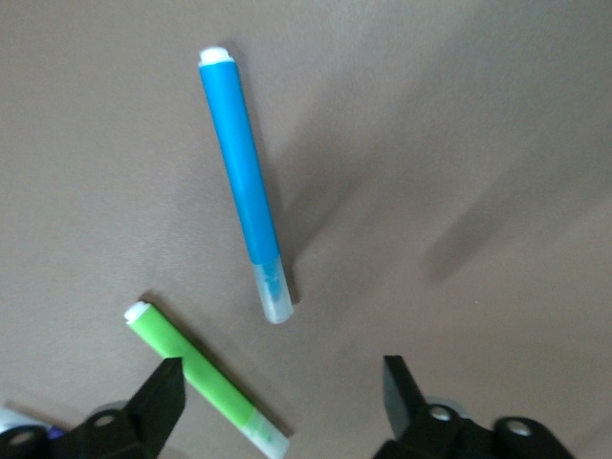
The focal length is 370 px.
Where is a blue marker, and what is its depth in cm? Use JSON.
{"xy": [217, 66], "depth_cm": 14.9}
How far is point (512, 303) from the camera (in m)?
0.196
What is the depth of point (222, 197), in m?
0.186
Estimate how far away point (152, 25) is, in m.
0.160
